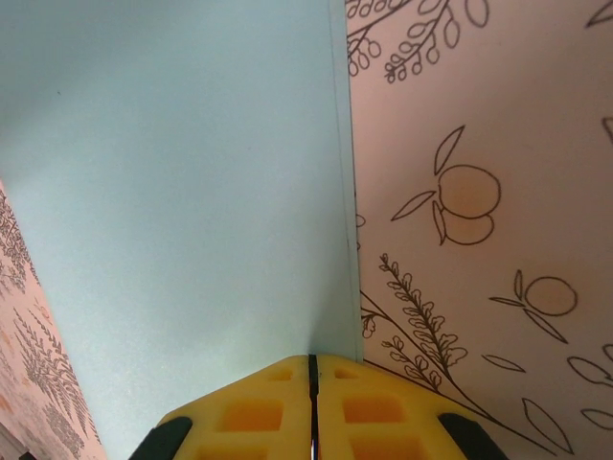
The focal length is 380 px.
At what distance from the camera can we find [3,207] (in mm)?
183

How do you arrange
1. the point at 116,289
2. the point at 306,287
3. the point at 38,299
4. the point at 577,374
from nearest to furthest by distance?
the point at 577,374, the point at 306,287, the point at 116,289, the point at 38,299

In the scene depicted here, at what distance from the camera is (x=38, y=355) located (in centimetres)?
25.0

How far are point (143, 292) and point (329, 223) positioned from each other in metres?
0.082

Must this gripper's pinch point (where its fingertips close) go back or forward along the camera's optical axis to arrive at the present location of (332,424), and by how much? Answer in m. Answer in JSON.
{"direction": "back", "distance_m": 0.033}

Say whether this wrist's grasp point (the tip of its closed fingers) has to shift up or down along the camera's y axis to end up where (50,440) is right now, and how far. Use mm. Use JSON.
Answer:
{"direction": "down", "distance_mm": 157}

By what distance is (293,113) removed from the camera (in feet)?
0.228

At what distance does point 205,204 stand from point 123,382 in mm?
134

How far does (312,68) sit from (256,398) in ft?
0.200

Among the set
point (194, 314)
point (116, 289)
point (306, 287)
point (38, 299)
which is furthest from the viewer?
point (38, 299)

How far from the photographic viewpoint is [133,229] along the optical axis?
0.113 meters

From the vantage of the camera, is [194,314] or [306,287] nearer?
[306,287]

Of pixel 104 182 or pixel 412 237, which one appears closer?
pixel 412 237

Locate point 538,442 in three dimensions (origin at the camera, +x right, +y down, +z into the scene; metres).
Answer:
(0.042, 0.039, 0.067)

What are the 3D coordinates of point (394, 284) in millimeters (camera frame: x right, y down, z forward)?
(16, 11, 73)

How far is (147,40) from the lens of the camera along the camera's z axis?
82mm

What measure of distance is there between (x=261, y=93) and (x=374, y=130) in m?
0.023

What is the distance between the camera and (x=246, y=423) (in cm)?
7.1

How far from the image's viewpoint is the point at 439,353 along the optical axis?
7.2 centimetres

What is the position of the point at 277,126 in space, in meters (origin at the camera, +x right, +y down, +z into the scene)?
(-0.006, -0.020, 0.072)

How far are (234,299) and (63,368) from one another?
0.196m

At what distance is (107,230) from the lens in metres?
0.124

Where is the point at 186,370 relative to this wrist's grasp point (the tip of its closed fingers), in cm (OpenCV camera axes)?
(-4.4, 1.3, 3.6)

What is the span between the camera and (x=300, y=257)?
0.265 ft

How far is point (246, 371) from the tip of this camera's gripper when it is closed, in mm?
24

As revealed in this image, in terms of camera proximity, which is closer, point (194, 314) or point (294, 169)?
point (294, 169)

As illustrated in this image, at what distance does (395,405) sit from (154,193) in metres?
0.077
